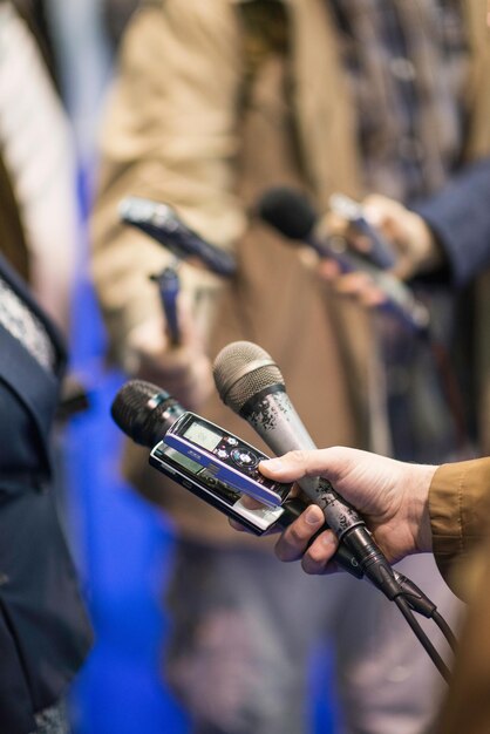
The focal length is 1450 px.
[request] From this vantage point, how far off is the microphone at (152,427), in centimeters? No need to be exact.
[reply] approx. 88cm
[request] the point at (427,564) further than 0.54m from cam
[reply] yes
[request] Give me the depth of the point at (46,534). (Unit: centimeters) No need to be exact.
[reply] approx. 95cm
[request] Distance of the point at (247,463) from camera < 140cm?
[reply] yes
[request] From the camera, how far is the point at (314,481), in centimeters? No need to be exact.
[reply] approx. 85cm
